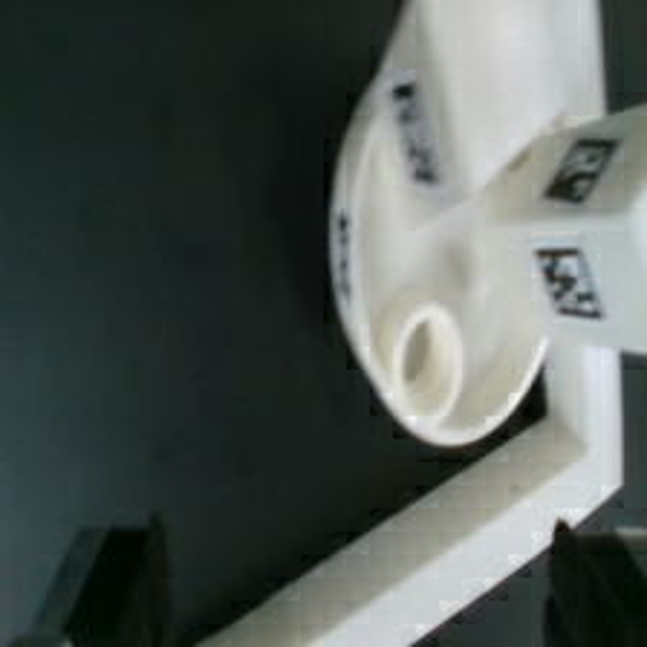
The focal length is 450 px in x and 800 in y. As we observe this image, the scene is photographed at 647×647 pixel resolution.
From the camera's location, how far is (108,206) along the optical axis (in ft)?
0.612

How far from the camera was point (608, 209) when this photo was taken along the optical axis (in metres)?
0.148

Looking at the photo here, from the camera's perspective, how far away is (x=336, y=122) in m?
0.204

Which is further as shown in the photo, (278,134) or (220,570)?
(220,570)

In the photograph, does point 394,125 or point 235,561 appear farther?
point 235,561

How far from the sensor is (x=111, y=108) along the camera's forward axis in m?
0.182

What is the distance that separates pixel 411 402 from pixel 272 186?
0.269ft

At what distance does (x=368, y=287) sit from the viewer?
0.208 metres

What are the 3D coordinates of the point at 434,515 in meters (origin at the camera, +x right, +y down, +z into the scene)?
(0.053, 0.056, 0.229)

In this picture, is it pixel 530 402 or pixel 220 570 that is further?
pixel 530 402

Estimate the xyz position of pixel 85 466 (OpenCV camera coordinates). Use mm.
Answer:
(-105, 36, 198)

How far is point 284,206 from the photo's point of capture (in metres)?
0.203

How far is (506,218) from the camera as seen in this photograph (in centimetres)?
19.0

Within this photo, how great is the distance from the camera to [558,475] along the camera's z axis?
22.3 centimetres

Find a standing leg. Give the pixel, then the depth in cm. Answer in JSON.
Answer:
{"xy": [579, 218], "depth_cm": 15.7}

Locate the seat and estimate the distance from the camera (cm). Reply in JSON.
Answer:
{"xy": [405, 246], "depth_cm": 21.4}

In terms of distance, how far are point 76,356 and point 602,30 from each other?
0.858ft

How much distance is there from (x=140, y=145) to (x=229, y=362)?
63mm

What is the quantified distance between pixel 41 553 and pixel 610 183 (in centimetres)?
23.8
